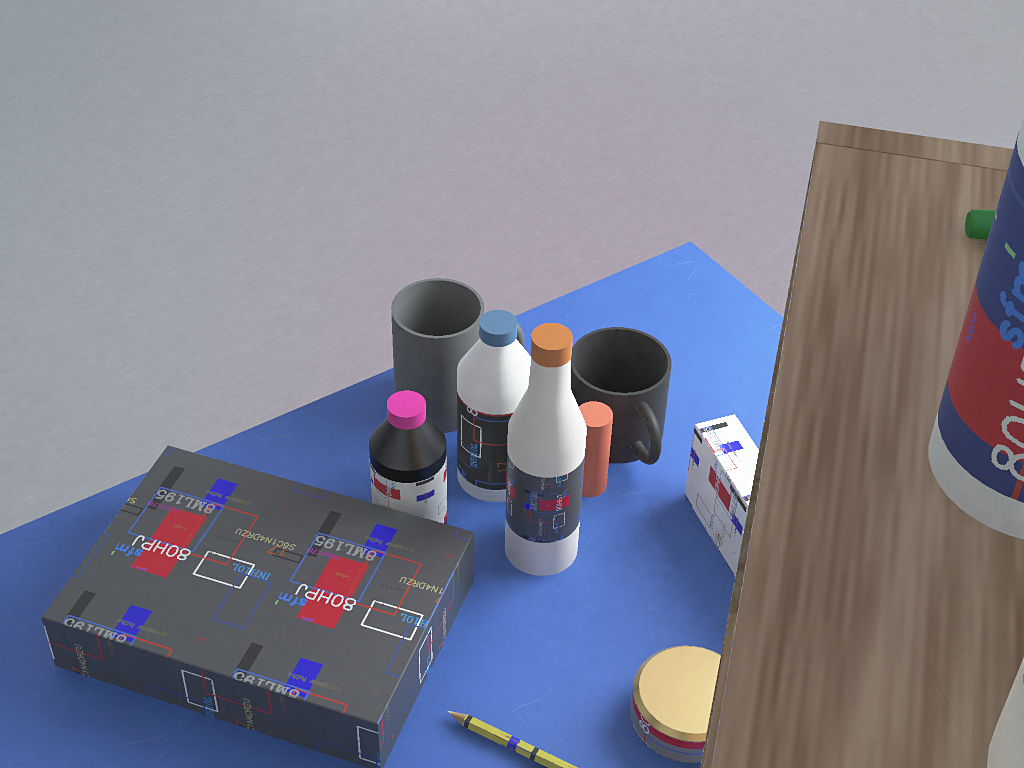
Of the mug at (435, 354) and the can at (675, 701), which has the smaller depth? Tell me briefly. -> The can, it seems.
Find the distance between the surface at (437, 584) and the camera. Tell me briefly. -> Approximately 1.168m.
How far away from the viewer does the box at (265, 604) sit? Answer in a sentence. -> Its depth is about 1.151m.
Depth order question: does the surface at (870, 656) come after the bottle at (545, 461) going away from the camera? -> no
